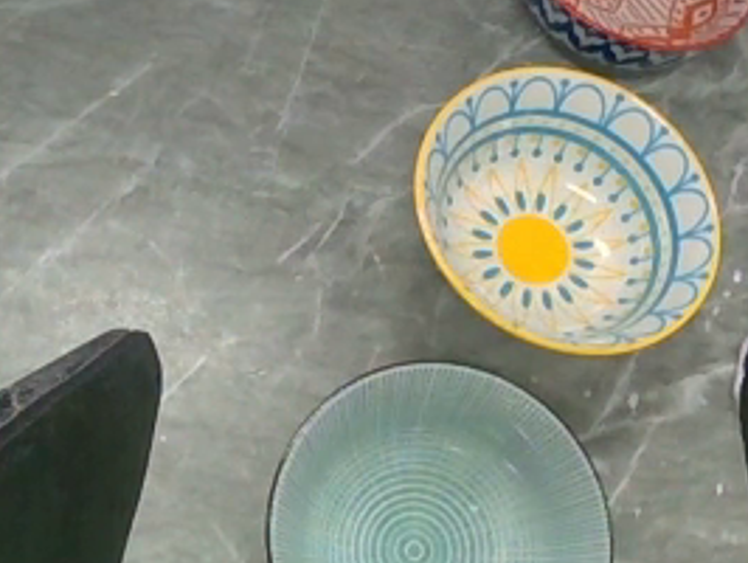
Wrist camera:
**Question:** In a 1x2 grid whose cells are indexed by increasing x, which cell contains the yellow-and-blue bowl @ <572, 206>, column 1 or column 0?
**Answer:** Column 1

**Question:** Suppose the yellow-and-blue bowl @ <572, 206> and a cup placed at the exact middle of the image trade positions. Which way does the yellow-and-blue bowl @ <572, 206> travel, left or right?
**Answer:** Left

